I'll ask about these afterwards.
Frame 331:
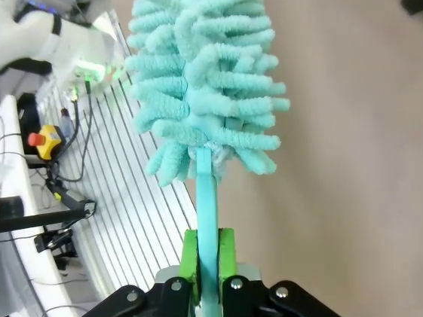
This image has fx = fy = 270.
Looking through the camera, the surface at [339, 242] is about 31 centimeters away.
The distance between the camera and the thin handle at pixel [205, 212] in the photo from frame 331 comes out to 12 centimeters.
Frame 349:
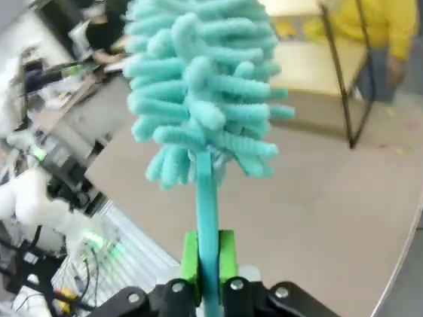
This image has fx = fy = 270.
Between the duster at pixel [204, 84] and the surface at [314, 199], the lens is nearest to the duster at pixel [204, 84].
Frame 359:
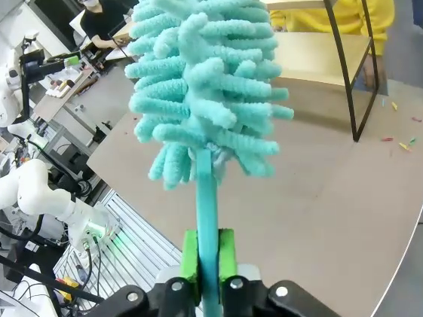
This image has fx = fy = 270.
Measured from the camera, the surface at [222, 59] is 11 centimeters away.
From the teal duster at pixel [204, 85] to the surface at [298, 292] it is 8 centimeters.
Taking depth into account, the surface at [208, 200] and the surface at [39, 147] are 242 centimeters apart.
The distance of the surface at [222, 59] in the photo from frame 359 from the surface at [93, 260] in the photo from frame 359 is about 107 centimeters.
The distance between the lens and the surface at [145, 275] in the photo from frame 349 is 82 centimeters.
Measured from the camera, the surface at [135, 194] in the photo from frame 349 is 86 centimeters away.
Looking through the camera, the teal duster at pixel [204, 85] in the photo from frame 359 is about 10 centimeters away.
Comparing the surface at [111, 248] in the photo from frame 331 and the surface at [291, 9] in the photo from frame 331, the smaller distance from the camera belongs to the surface at [291, 9] in the photo from frame 331.
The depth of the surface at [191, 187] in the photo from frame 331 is 40 centimeters.
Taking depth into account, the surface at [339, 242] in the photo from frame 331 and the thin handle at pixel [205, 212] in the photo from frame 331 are 27 centimeters apart.
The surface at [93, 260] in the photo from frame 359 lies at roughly 96 centimeters from the camera.
